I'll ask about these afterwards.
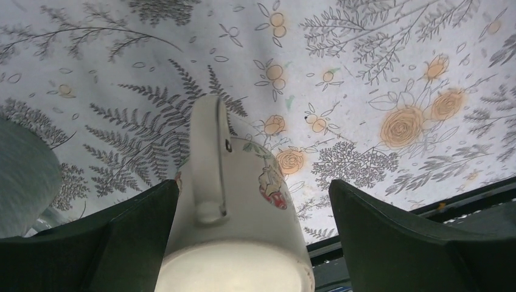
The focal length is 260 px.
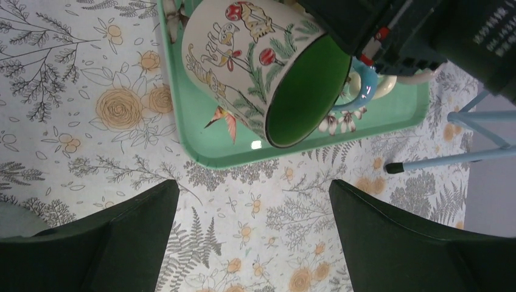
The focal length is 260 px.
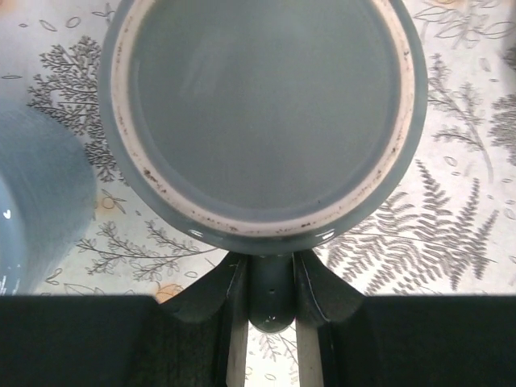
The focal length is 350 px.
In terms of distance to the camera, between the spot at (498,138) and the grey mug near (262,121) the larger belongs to the spot at (498,138).
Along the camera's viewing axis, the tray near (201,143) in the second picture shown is 28 cm out.
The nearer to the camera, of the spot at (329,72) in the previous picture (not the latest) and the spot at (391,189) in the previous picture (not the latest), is the spot at (329,72) in the previous picture (not the latest).
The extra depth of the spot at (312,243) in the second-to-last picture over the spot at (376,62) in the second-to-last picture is 25 cm.
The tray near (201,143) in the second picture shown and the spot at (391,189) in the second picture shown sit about 36 cm from each other.
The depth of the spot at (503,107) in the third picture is 20 cm.
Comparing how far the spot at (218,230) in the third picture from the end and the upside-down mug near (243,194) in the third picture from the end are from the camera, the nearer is the spot at (218,230) in the third picture from the end.
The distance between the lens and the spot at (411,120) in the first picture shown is 23 cm.
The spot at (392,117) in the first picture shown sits 23 cm from the camera.
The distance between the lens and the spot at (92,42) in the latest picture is 18 cm.
